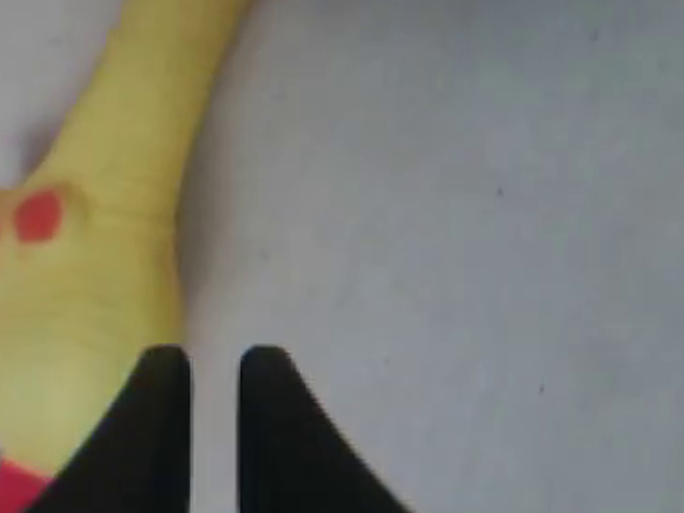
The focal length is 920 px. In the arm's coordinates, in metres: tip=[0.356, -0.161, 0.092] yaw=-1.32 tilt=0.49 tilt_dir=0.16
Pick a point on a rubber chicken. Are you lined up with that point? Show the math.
Rubber chicken: pixel (71, 291)
Spot straight below the gripper: (194, 353)
Error right in the picture ≈ -0.026 m
Error up in the picture ≈ 0.015 m
Picture right, in the arm's axes = (cos(yaw), sin(yaw)) = (cos(-1.32), sin(-1.32)) = (0.248, -0.969)
Picture up, in the arm's axes = (-sin(yaw), cos(yaw)) = (0.969, 0.248)
Move = error right · picture right + error up · picture up = -0.026 · (0.248, -0.969) + 0.015 · (0.969, 0.248) = (0.008, 0.029) m
New position = tip + move = (0.356, -0.161) + (0.008, 0.029) = (0.364, -0.132) m
Distance to move = √(0.008² + 0.029²) = 0.030 m
Lined up (within 0.02 m)? 0.030 ≥ 0.02, so no
